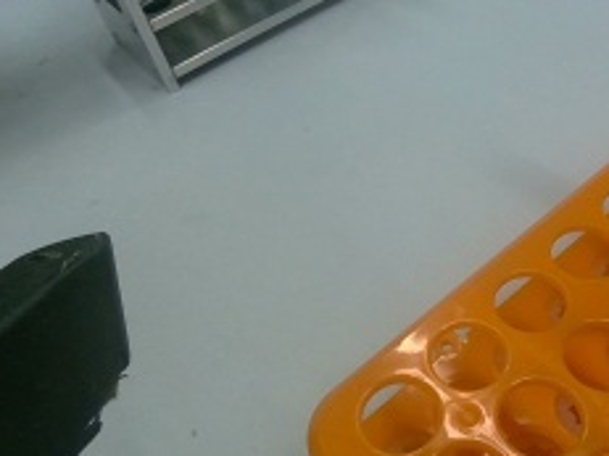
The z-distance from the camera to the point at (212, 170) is 295 mm.
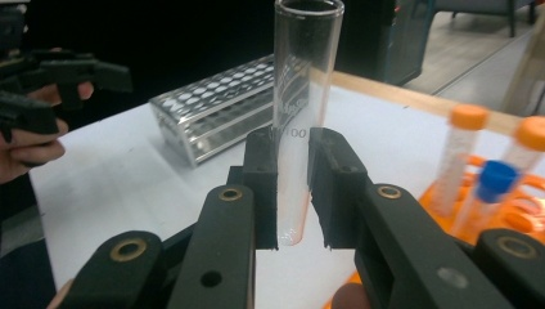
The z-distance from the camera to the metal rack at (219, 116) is 386 mm.
